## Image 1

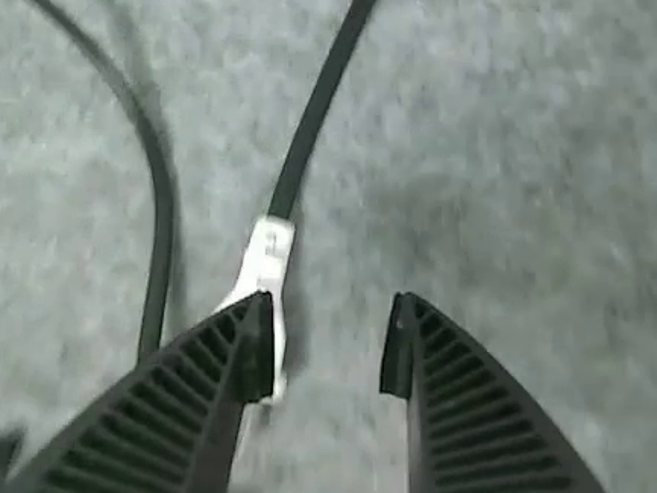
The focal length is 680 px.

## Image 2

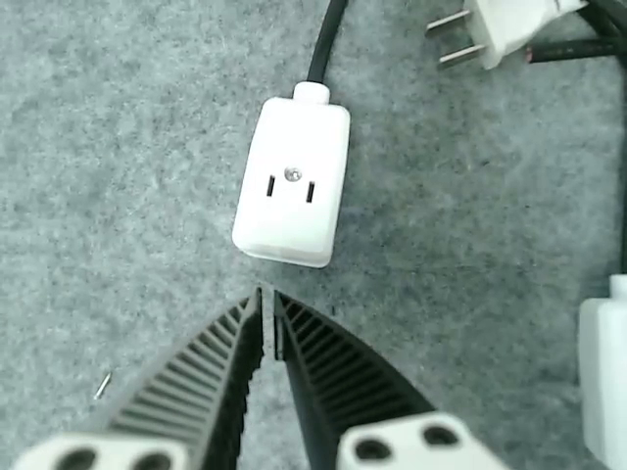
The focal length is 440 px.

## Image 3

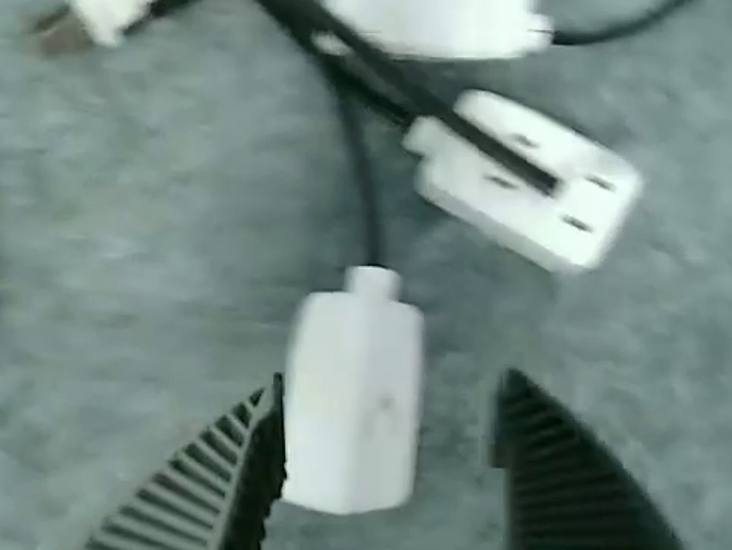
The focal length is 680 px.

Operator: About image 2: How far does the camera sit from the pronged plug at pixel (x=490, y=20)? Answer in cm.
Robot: About 14 cm.
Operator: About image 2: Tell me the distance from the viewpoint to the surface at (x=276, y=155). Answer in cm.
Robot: It's about 13 cm away.
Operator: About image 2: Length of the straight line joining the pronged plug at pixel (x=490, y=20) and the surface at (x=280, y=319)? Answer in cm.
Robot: Roughly 11 cm in a straight line.
